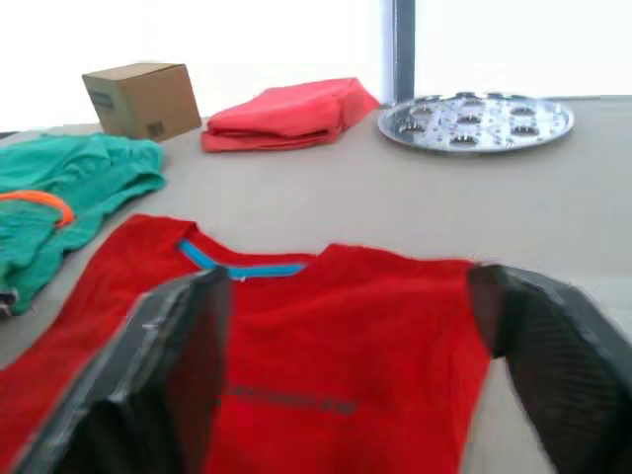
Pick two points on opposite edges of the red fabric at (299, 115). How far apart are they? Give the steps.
Actual span ≈ 22.2 cm
Edge pixels: (207, 129), (378, 104)
Span in pixels = √((378 - 207)² + (129 - 104)²) = 173 px
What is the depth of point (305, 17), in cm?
65.1
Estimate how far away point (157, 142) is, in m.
0.508
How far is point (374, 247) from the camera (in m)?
0.239
